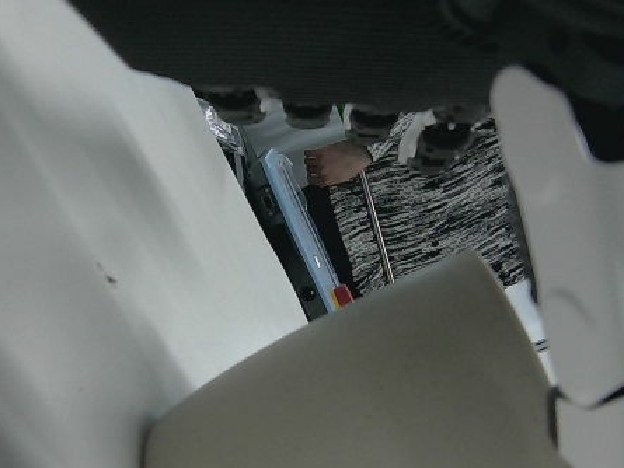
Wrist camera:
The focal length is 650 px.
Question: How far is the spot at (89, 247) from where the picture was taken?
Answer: About 20.3 cm from the camera.

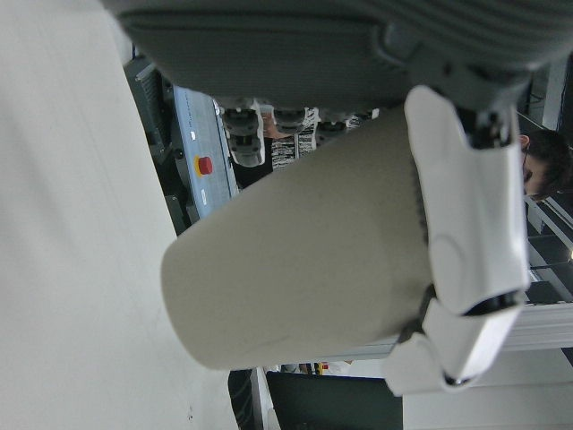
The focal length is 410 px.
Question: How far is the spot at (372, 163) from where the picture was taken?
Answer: About 10.6 cm from the camera.

